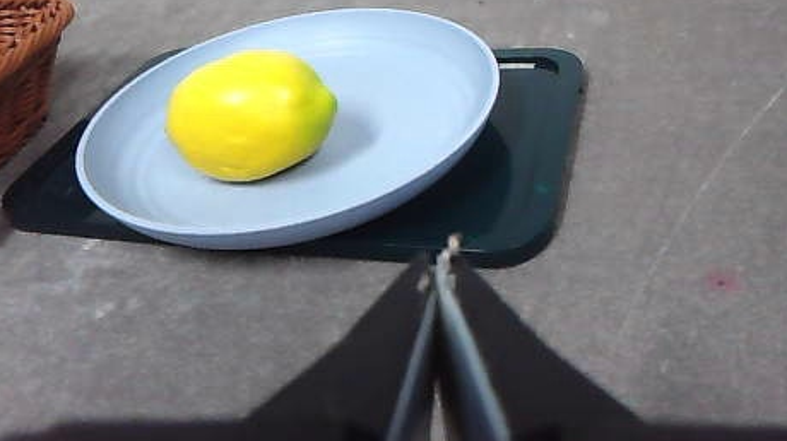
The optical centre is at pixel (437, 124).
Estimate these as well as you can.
Q1. Write the position of the lemon relative to the camera as x, y, z, in inches, using the axes x right, y down, z forward.
A1. -3.2, -0.2, 13.0

